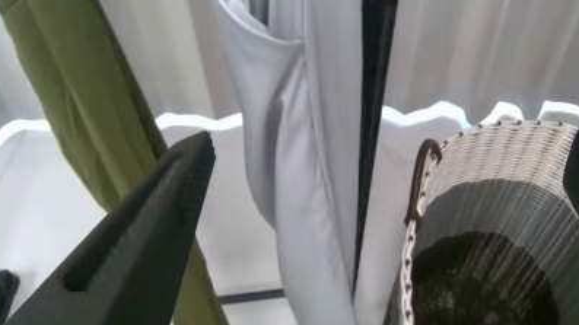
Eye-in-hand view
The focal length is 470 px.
Which object lies further away from the lens, point (10, 188) or point (423, 300)?
Point (10, 188)
Is it point (468, 26) or point (448, 287) that's farther from the camera?
Point (468, 26)
Which is at less depth: point (492, 107) or point (19, 289)?
Point (19, 289)
Camera distance of point (560, 32)?
1186 millimeters
In three-dimensional space, how far apart are point (560, 32) and point (19, 289)?
1468 millimeters
